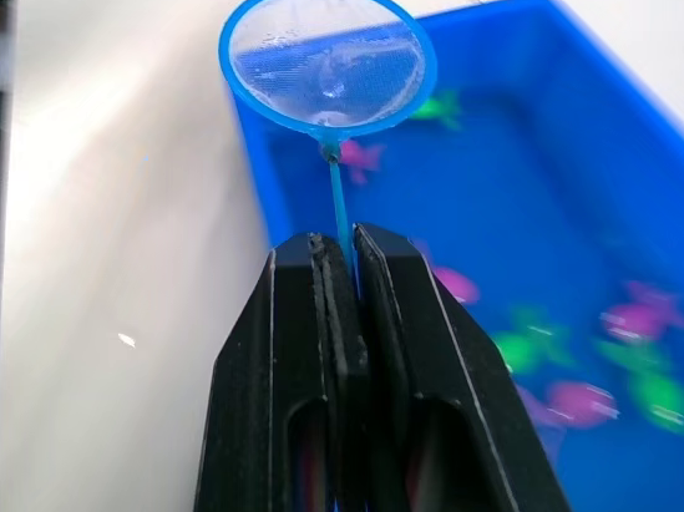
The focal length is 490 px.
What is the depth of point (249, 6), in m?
0.18
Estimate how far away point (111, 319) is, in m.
0.27
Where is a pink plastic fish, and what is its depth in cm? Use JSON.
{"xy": [644, 319], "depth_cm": 23.9}
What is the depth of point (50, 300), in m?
0.28
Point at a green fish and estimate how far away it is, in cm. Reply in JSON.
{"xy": [663, 400], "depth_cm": 21.8}
